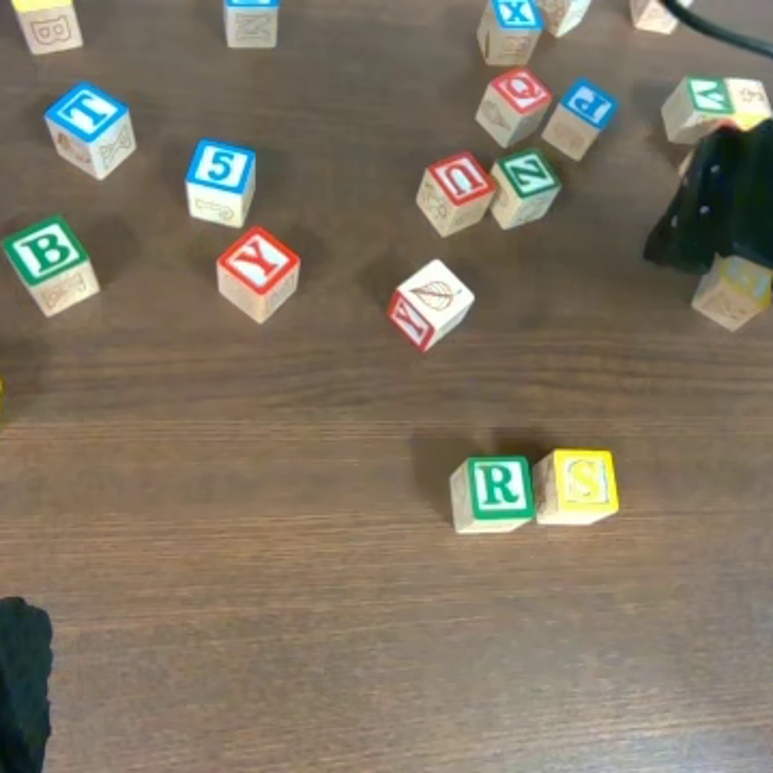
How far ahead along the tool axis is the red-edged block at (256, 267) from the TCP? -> 26.5 centimeters
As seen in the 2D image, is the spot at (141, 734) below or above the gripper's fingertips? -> Below
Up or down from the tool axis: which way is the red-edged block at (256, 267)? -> Down
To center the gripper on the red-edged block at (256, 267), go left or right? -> Left
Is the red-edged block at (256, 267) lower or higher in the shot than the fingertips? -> Higher
